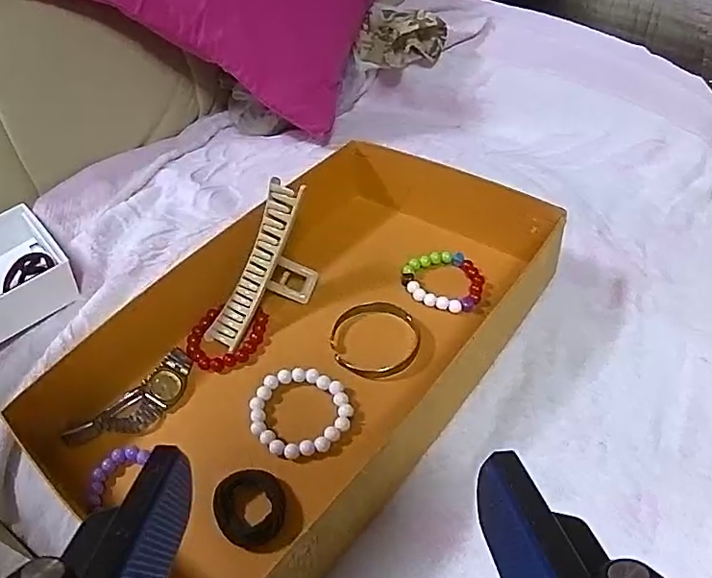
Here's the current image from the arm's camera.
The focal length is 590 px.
the surface at 278,187 depth from viewpoint: 0.425m
camera-to-surface at 516,570 distance: 0.090m
the surface at 471,454 or the surface at 662,35 in front: the surface at 471,454
3D dist the surface at 352,132 to the surface at 662,35: 0.745m
closer one (the surface at 356,17, the surface at 17,300): the surface at 17,300
depth of the surface at 352,132: 0.691m
range the surface at 471,454 to the surface at 516,570: 0.266m
